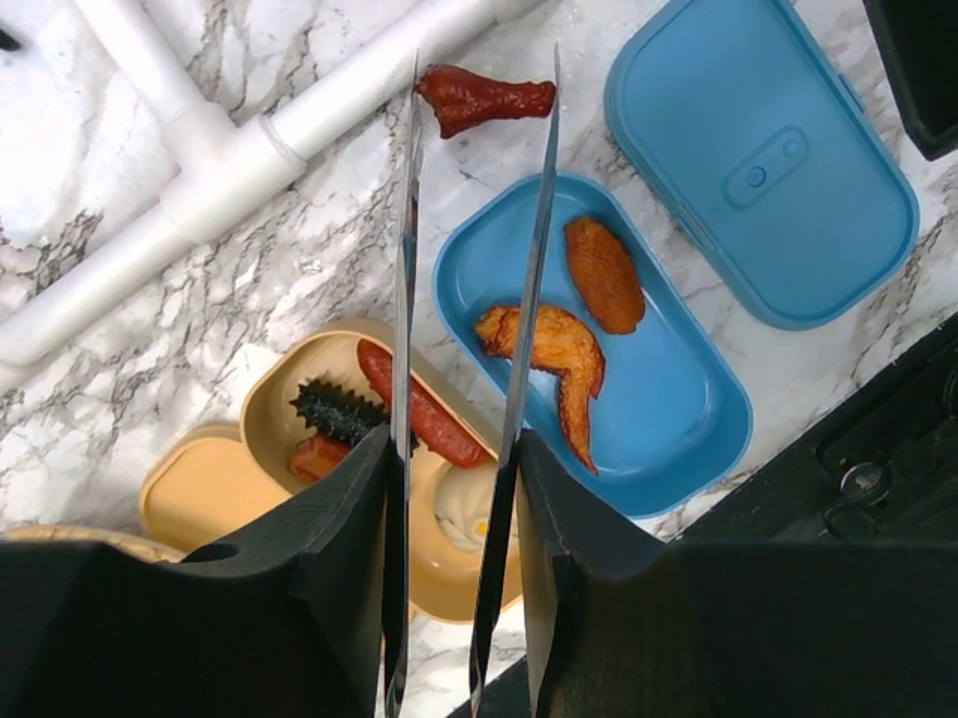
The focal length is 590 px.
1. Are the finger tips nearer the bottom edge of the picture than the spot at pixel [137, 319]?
yes
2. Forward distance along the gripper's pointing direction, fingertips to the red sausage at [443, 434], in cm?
approximately 9.5 centimeters
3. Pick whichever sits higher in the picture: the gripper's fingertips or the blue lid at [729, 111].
the blue lid at [729, 111]
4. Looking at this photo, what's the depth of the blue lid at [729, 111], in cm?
approximately 29.5 centimeters
